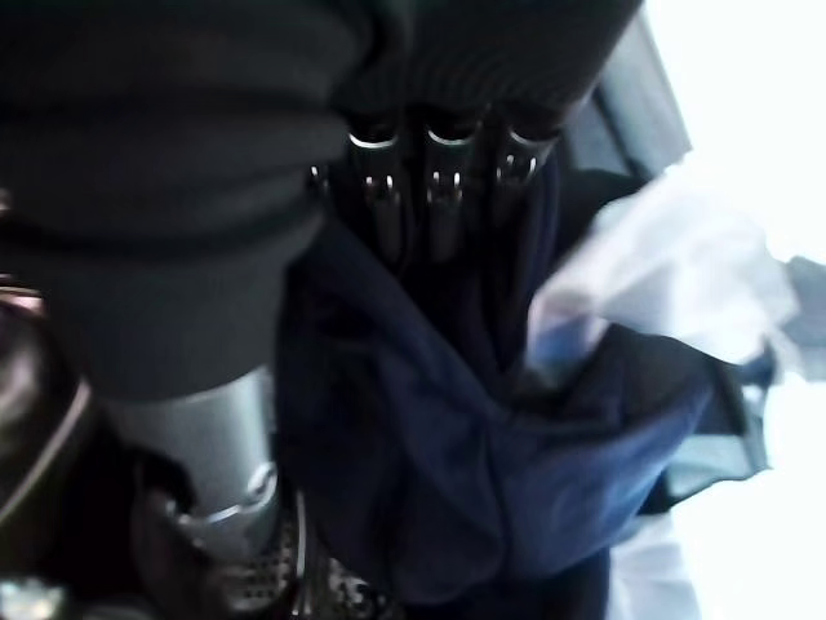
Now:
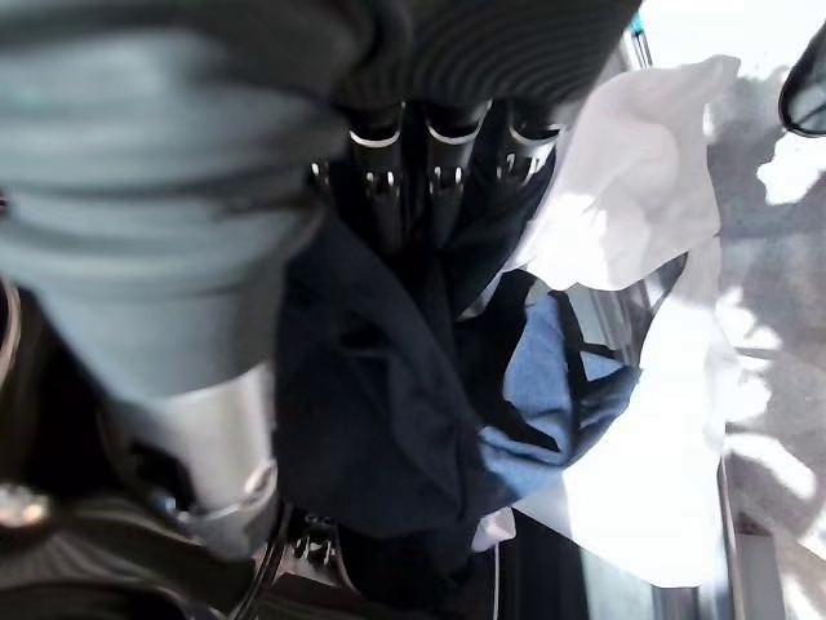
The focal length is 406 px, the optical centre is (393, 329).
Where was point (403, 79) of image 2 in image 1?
on the gripper
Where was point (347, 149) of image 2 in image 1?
on the gripper
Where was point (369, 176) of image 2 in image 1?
on the gripper
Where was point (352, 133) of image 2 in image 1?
on the gripper
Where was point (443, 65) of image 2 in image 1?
on the gripper
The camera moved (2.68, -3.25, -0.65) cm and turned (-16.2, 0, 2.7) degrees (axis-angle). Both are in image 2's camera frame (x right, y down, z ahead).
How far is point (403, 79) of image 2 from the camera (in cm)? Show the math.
Match in image 1: it moves with the camera, so can't triangulate
Depth by eye ≈ 6.5 cm
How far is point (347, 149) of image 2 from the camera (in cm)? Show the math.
Match in image 1: it moves with the camera, so can't triangulate
Depth by eye ≈ 10.4 cm
